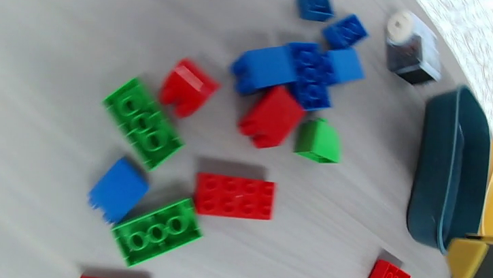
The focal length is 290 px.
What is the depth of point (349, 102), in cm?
29.6
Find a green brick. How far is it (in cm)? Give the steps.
Pixel: (134, 109)
Opposite edges: (125, 136), (161, 111)
Apparent size = √((161 − 125)² + (136 − 111)²) = 44 px
Real size ≈ 3.2 cm
Distance = focal length × real size ÷ apparent size = 290 × 3.2 ÷ 44 = 21.1 cm
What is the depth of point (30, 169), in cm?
17.9
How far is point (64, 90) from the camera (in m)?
0.189
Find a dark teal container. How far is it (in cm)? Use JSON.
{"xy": [444, 184], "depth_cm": 27.9}
